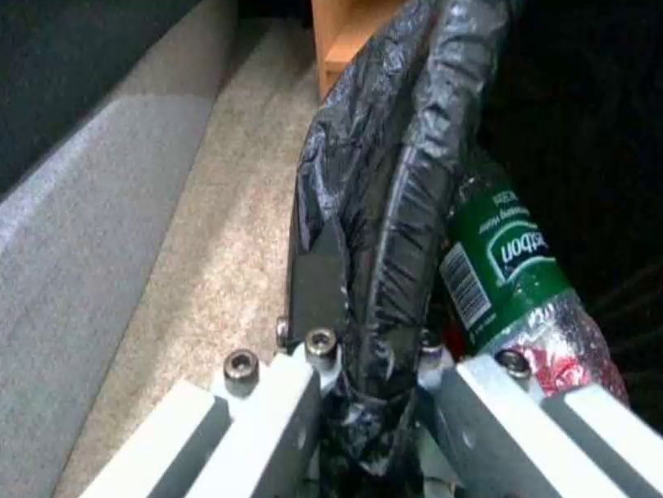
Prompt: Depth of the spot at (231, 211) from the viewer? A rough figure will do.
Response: 55 cm.

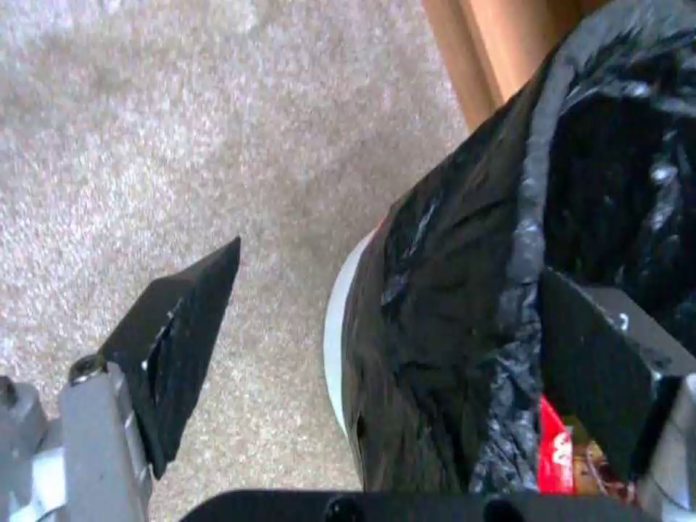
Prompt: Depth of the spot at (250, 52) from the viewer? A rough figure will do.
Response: 36 cm.

